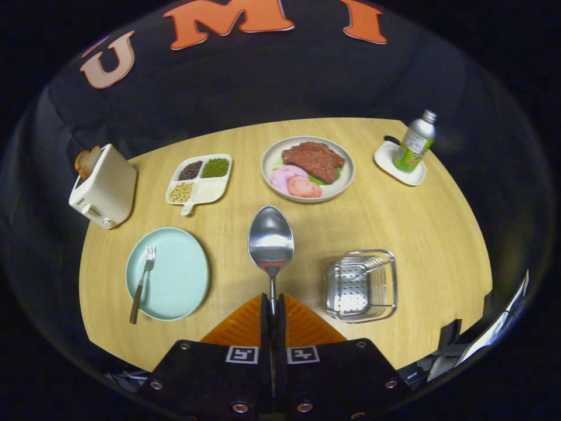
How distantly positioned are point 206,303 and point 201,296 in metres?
0.03

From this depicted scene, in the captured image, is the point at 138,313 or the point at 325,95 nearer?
the point at 138,313

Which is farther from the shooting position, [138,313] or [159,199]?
[159,199]

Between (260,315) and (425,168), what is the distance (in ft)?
1.76

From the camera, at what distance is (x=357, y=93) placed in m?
0.50

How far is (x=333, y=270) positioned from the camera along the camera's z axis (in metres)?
0.28

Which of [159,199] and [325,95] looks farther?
[325,95]

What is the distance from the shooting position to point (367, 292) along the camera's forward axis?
10.19 inches

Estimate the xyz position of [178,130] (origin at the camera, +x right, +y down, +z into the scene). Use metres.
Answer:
(-0.399, -0.372, 0.620)

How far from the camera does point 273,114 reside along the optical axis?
602mm

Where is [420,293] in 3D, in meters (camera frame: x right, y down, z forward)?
(0.264, 0.173, 0.252)

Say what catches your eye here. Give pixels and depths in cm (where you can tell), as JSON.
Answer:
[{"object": "pale blue plate", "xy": [176, 274], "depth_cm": 30.8}, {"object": "bottle", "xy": [414, 143], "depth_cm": 31.6}, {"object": "fork", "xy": [137, 303], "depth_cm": 24.0}, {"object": "spoon", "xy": [271, 238]}, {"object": "divided dish", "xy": [200, 179], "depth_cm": 42.4}, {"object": "wooden table", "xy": [421, 233], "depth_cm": 31.8}]

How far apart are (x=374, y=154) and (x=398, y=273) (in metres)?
0.33

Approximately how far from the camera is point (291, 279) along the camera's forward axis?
29.7 cm

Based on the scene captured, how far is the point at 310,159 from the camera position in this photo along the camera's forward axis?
401 mm

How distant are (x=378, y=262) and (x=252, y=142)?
0.46 metres

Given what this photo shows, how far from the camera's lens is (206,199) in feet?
1.30

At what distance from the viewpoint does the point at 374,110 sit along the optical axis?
1.875ft
